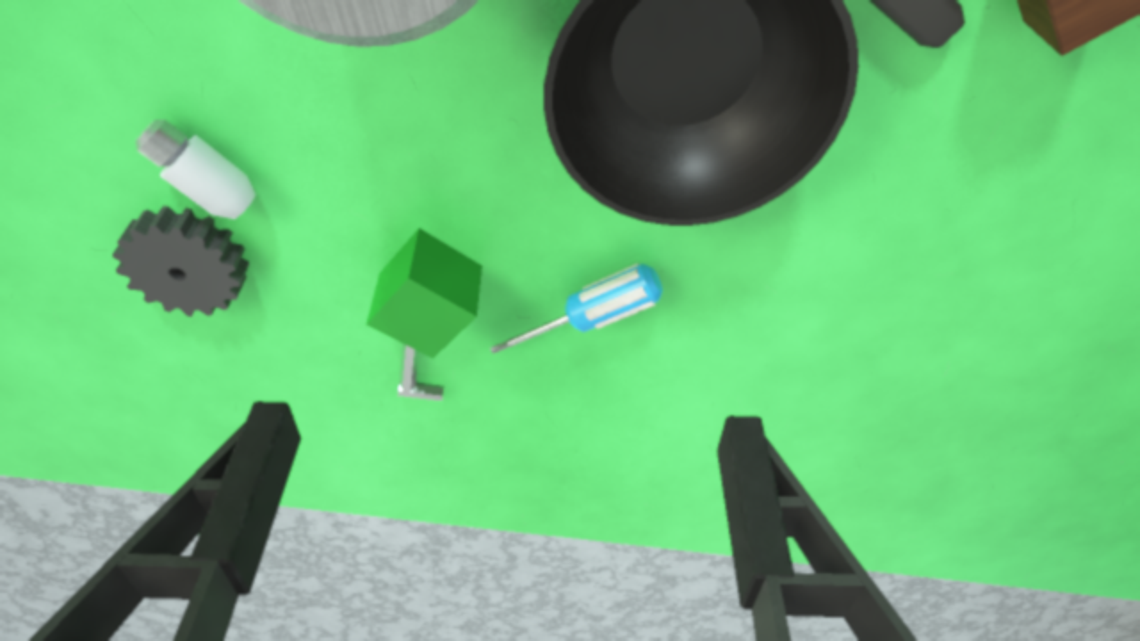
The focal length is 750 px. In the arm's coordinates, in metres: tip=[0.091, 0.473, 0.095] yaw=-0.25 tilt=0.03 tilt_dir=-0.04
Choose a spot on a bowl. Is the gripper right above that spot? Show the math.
Bowl: at (697, 102)
Spot straight below the gripper: (529, 46)
Gap right in the picture ≈ 0.064 m
Gap up in the picture ≈ -0.020 m
Picture right, in the arm's axes = (cos(yaw), sin(yaw)) = (cos(-0.25), sin(-0.25)) = (0.969, -0.247)
Picture up, in the arm's axes = (-sin(yaw), cos(yaw)) = (0.247, 0.969)
Move = gap right × picture right + gap up × picture up = 0.064 × (0.969, -0.247) + (-0.020) × (0.247, 0.969) = (0.057, -0.035) m
New position = tip + move = (0.091, 0.473) + (0.057, -0.035) = (0.148, 0.438) m
Length of the move = √(0.057² + (-0.035)²) = 0.067 m
Lined up (within 0.02 m)? 0.067 ≥ 0.02, so no
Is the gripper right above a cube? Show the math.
Cube: at (426, 294)
Spot straight below the gripper: (529, 46)
Gap right in the picture ≈ -0.042 m
Gap up in the picture ≈ -0.092 m
Picture right, in the arm's axes = (cos(yaw), sin(yaw)) = (cos(-0.25), sin(-0.25)) = (0.969, -0.247)
Picture up, in the arm's axes = (-sin(yaw), cos(yaw)) = (0.247, 0.969)
Move = gap right × picture right + gap up × picture up = -0.042 × (0.969, -0.247) + (-0.092) × (0.247, 0.969) = (-0.063, -0.079) m
New position = tip + move = (0.091, 0.473) + (-0.063, -0.079) = (0.028, 0.394) m
Length of the move = √((-0.063)² + (-0.079)²) = 0.101 m
Lined up (within 0.02 m)? 0.101 ≥ 0.02, so no
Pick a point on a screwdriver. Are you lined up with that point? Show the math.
Screwdriver: at (602, 303)
Spot straight below the gripper: (529, 46)
Gap right in the picture ≈ 0.033 m
Gap up in the picture ≈ -0.112 m
Picture right, in the arm's axes = (cos(yaw), sin(yaw)) = (cos(-0.25), sin(-0.25)) = (0.969, -0.247)
Picture up, in the arm's axes = (-sin(yaw), cos(yaw)) = (0.247, 0.969)
Move = gap right × picture right + gap up × picture up = 0.033 × (0.969, -0.247) + (-0.112) × (0.247, 0.969) = (0.004, -0.117) m
New position = tip + move = (0.091, 0.473) + (0.004, -0.117) = (0.095, 0.356) m
Length of the move = √(0.004² + (-0.117)²) = 0.117 m
Lined up (within 0.02 m)? 0.117 ≥ 0.02, so no
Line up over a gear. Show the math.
Gear: at (180, 260)
Spot straight below the gripper: (529, 46)
Gap right in the picture ≈ -0.151 m
Gap up in the picture ≈ -0.092 m
Picture right, in the arm's axes = (cos(yaw), sin(yaw)) = (cos(-0.25), sin(-0.25)) = (0.969, -0.247)
Picture up, in the arm's axes = (-sin(yaw), cos(yaw)) = (0.247, 0.969)
Move = gap right × picture right + gap up × picture up = -0.151 × (0.969, -0.247) + (-0.092) × (0.247, 0.969) = (-0.169, -0.052) m
New position = tip + move = (0.091, 0.473) + (-0.169, -0.052) = (-0.078, 0.421) m
Length of the move = √((-0.169)² + (-0.052)²) = 0.177 m
Lined up before moving (within 0.02 m)? 0.177 ≥ 0.02, so no
